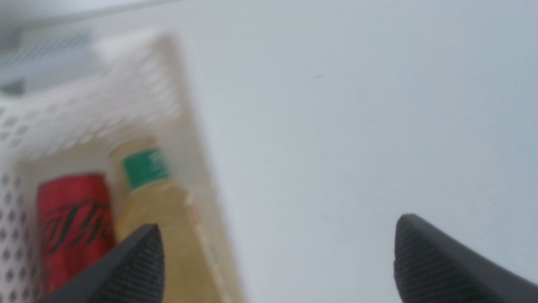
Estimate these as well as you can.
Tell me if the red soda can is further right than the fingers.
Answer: No
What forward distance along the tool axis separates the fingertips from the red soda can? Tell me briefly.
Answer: That'd be 14.2cm.
